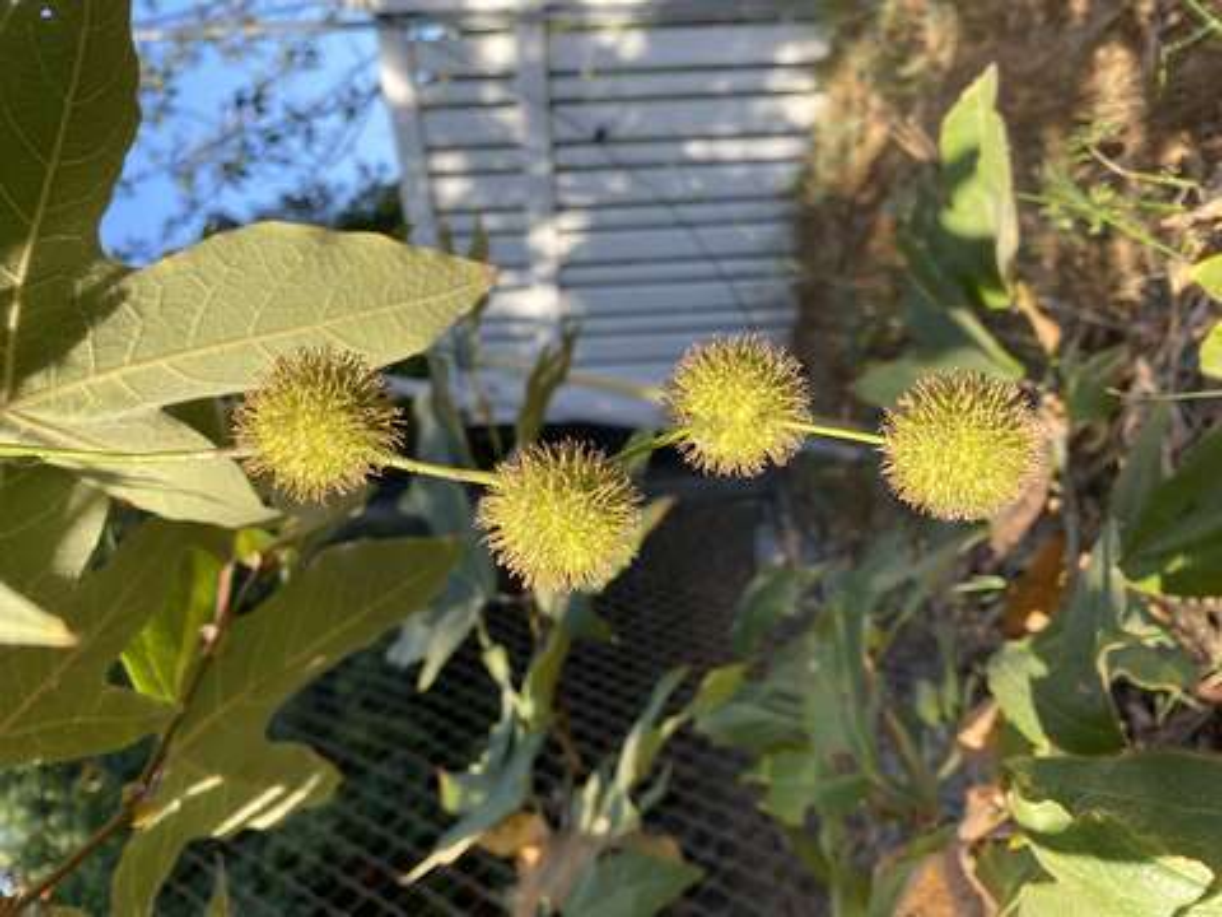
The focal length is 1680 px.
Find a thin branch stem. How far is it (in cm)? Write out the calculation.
Position in the image: (441, 472)
Edge pixels: (388, 462), (495, 480)
Span in the image = sqrt((495 - 388)**2 + (480 - 462)**2) = 109 px
Physical span ~ 1.9 cm
Distance from the camera = focal length * physical span / span in the image = 1680 * 1.9 / 109 = 29.3 cm
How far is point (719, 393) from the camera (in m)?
0.313
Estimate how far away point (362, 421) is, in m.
0.309
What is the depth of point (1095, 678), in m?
0.380
